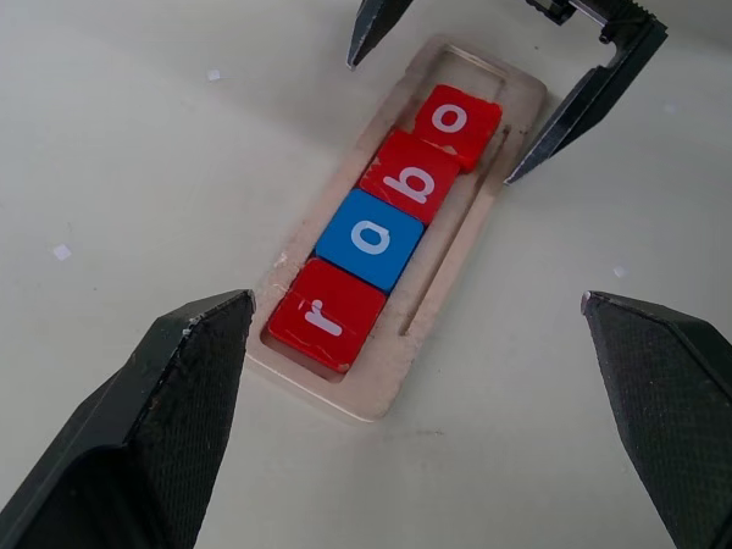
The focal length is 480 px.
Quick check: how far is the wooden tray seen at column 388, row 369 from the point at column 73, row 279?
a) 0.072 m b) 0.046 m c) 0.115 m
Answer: c
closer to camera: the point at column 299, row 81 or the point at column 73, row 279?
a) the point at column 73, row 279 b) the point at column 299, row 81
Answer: a
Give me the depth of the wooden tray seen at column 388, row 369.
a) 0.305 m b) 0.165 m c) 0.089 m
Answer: b
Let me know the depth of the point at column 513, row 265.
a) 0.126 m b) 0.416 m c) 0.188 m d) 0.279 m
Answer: c
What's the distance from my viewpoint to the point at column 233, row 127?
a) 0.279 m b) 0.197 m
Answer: b
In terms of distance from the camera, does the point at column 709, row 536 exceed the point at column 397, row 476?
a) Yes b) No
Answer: b
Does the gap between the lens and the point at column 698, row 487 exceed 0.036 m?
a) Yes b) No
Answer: a
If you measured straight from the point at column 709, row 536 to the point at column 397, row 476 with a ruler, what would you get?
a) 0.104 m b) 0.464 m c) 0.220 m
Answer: a
